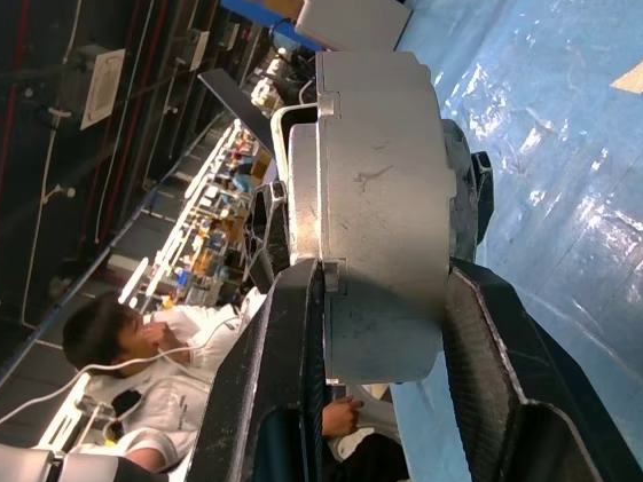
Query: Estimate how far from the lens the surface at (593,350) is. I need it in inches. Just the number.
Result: 7.6
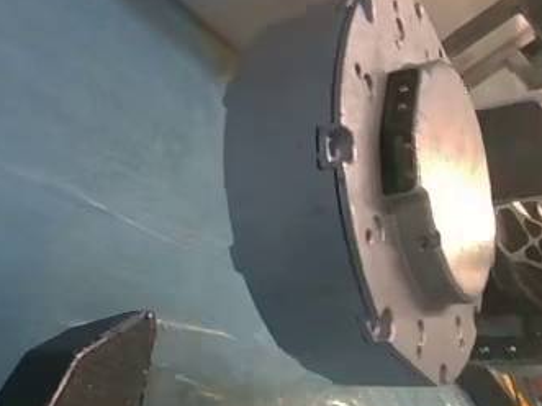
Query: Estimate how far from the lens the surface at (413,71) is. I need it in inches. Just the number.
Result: 5.3
